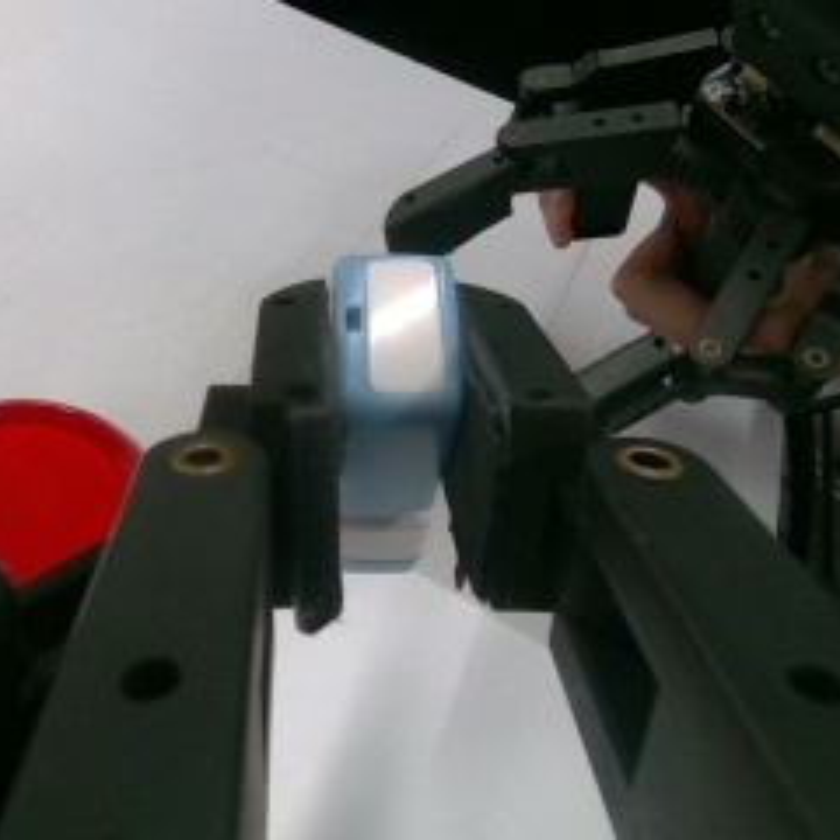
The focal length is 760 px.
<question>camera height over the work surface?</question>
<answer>Approx. 20.0 centimetres.</answer>
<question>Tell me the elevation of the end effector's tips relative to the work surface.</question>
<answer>Approx. 12.4 centimetres.</answer>
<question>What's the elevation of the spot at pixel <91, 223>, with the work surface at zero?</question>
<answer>Approx. 0.0 centimetres.</answer>
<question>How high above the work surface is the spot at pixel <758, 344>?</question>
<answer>Approx. 9.6 centimetres.</answer>
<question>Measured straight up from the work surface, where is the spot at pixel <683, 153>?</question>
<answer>Approx. 11.4 centimetres.</answer>
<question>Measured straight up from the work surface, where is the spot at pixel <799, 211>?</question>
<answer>Approx. 11.9 centimetres.</answer>
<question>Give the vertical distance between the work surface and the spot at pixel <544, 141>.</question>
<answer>Approx. 10.6 centimetres.</answer>
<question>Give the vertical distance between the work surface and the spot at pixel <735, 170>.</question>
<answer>Approx. 11.5 centimetres.</answer>
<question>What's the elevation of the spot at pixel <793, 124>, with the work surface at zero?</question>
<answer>Approx. 13.0 centimetres.</answer>
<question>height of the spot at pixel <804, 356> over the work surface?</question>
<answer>Approx. 10.4 centimetres.</answer>
